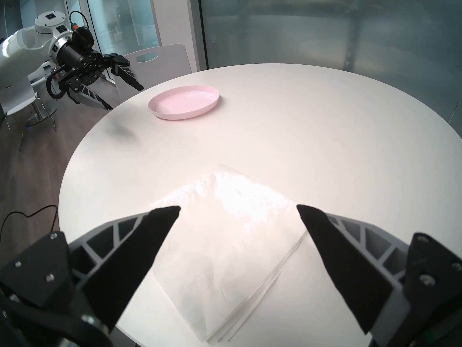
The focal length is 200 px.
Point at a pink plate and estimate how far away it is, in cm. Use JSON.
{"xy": [182, 102], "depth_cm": 52.6}
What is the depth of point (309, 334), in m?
0.143
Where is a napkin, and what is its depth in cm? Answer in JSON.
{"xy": [236, 233], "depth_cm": 22.6}
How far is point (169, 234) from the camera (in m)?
0.226
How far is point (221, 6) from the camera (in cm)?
103.1
